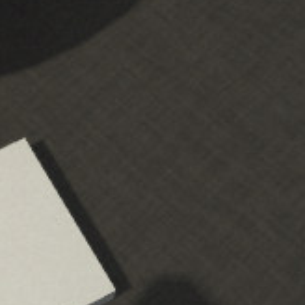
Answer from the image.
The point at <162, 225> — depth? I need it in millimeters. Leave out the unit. 220
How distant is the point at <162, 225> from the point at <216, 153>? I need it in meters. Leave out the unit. 0.025
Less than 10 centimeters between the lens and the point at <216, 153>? no
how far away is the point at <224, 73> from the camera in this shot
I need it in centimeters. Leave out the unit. 24.2
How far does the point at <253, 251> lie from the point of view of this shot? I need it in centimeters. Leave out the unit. 22.0
